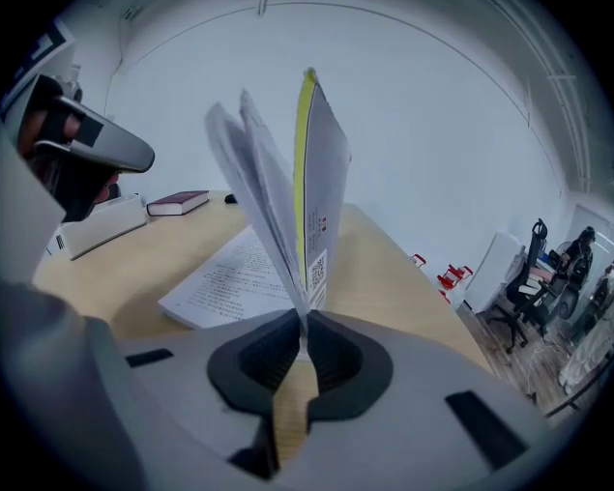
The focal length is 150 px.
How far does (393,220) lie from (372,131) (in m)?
0.539

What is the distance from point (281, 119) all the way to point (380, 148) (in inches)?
21.93

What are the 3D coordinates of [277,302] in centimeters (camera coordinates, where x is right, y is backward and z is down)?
(-3.4, -16.0, 6.5)

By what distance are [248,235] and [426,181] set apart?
1.024 m

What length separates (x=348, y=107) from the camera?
1.881 ft

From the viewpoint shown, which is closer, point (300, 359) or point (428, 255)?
point (300, 359)

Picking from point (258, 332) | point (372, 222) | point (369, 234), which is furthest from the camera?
point (372, 222)

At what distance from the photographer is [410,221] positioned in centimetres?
83.4

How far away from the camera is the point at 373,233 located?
438mm

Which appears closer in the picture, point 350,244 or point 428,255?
point 350,244

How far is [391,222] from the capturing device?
84.8cm

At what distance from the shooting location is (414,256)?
0.848 m

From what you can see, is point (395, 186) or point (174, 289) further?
point (395, 186)

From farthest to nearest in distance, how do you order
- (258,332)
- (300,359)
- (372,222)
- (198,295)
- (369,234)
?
1. (372,222)
2. (369,234)
3. (198,295)
4. (300,359)
5. (258,332)

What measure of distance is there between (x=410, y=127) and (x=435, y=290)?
896mm

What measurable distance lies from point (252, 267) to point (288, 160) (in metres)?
0.723

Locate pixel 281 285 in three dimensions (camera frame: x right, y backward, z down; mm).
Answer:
(-32, -185, 52)

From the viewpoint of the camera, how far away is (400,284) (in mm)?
232

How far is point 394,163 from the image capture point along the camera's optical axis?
689mm

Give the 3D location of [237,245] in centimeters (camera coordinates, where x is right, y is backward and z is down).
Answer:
(-13.0, -25.9, 0.1)

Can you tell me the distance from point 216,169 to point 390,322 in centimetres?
105.4

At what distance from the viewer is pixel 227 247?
0.254m

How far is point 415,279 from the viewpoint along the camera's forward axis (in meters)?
0.249
